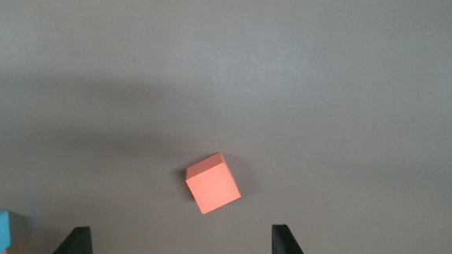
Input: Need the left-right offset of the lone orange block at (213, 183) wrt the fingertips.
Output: right: 2.9 centimetres
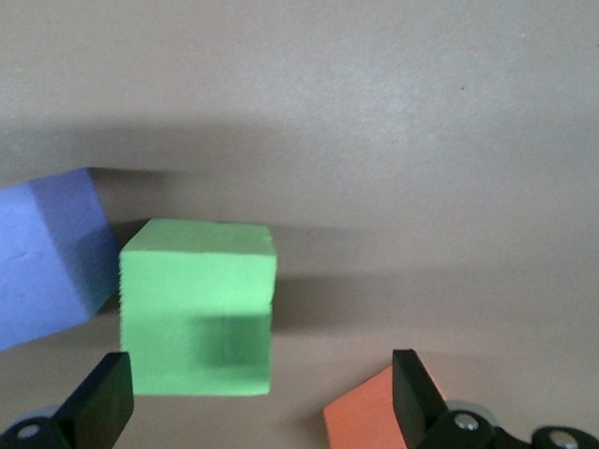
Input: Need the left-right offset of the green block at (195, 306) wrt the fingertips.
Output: left: 2.7 centimetres
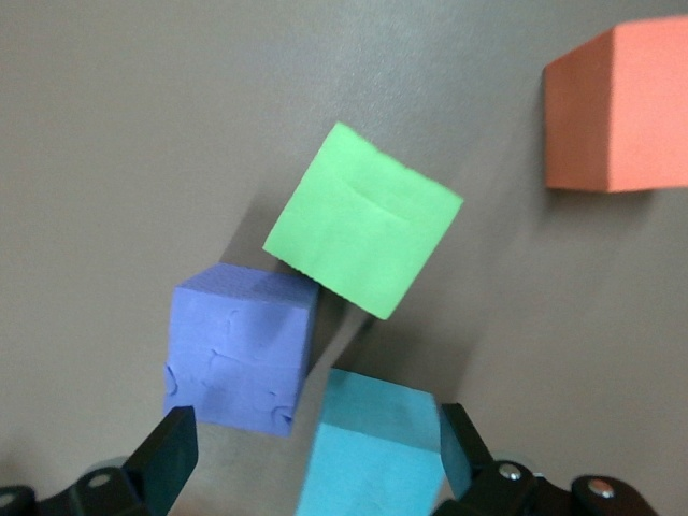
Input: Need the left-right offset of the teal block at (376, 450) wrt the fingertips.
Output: right: 2.5 centimetres
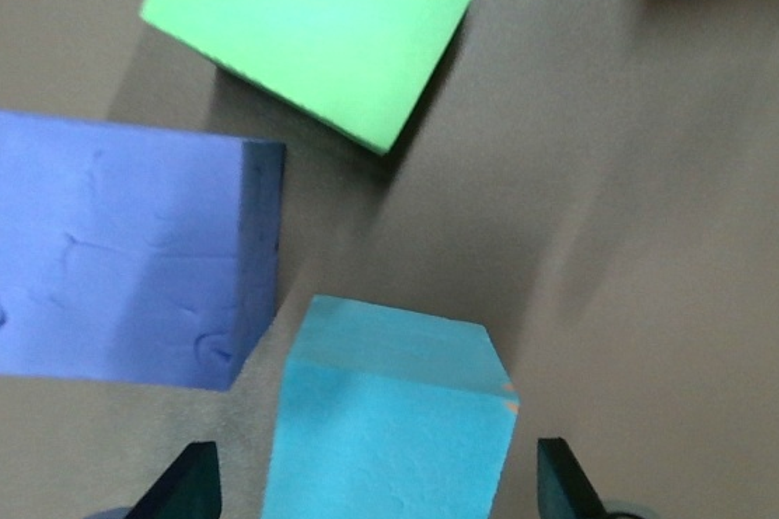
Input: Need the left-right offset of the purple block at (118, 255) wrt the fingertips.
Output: left: 5.8 centimetres
